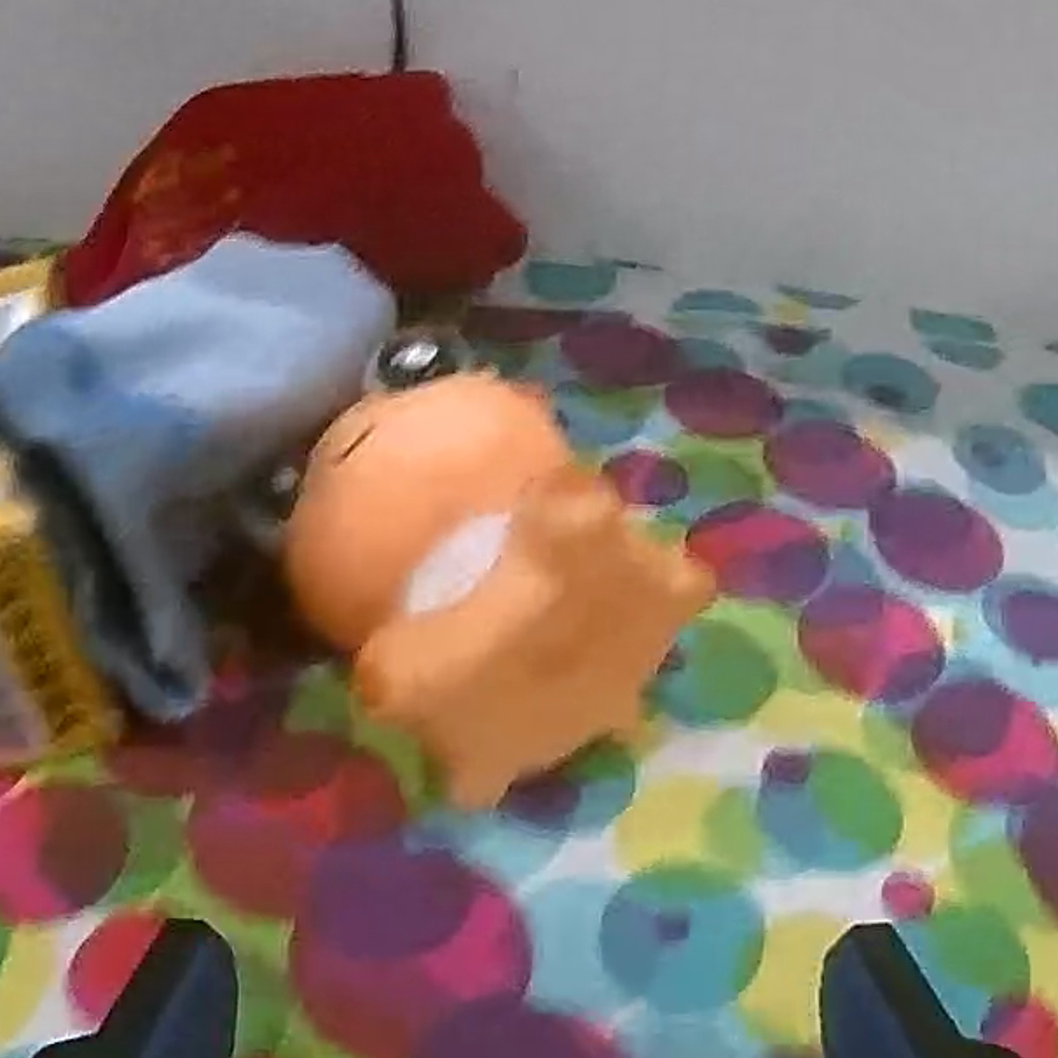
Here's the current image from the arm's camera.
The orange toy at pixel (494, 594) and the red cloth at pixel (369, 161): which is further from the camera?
red cloth

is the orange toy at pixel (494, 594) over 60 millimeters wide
no

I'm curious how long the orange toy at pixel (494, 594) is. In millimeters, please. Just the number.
67

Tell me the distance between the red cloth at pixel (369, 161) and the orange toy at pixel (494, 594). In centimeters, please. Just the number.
13.7

